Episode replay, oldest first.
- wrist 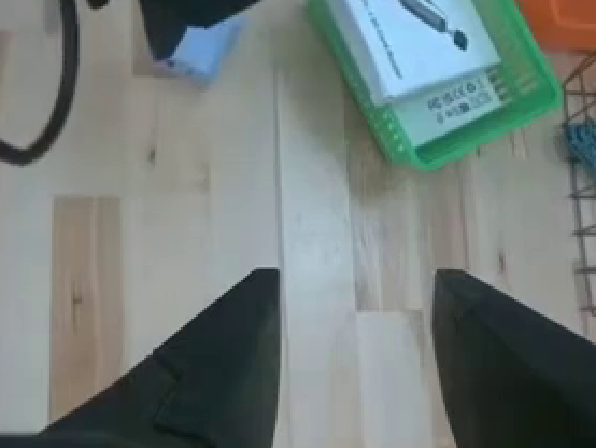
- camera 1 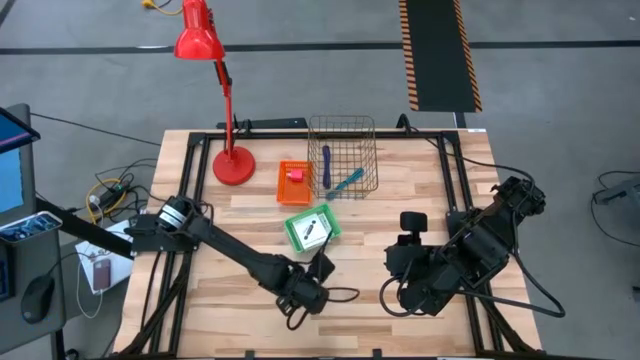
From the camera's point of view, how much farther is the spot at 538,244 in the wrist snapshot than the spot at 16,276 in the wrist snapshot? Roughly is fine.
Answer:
Estimated 81 millimetres.
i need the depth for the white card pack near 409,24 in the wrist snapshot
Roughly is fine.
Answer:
Its depth is about 396 millimetres.
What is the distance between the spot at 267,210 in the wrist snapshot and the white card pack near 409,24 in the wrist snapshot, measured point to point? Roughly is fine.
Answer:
About 138 millimetres, straight-line.
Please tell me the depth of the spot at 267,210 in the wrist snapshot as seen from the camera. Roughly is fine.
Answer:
Roughly 428 millimetres from the viewpoint.
